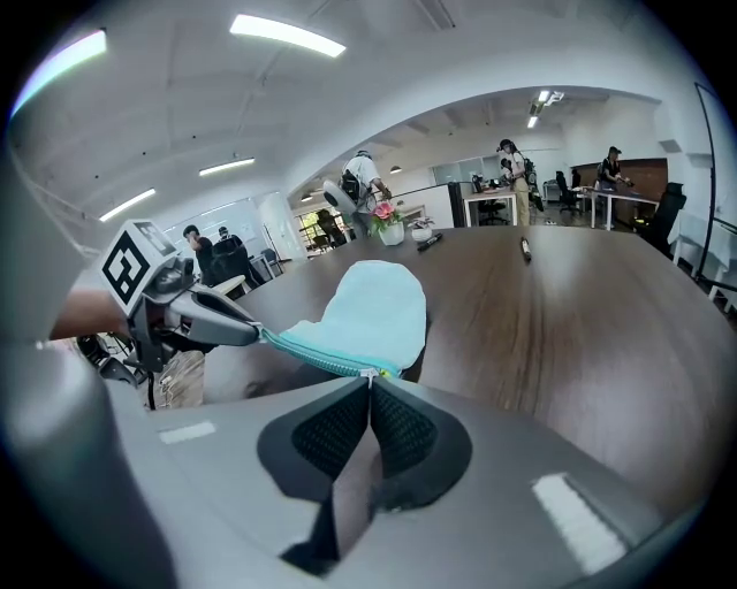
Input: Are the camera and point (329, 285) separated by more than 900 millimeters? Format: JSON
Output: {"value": false}
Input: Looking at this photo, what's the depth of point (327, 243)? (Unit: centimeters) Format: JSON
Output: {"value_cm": 370.6}
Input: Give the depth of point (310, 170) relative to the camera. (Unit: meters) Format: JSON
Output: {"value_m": 3.496}
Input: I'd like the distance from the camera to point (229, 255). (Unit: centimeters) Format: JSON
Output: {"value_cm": 161.1}
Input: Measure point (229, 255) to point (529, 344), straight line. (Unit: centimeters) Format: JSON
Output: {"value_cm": 232.8}
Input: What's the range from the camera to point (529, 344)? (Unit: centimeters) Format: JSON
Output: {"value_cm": 12.7}
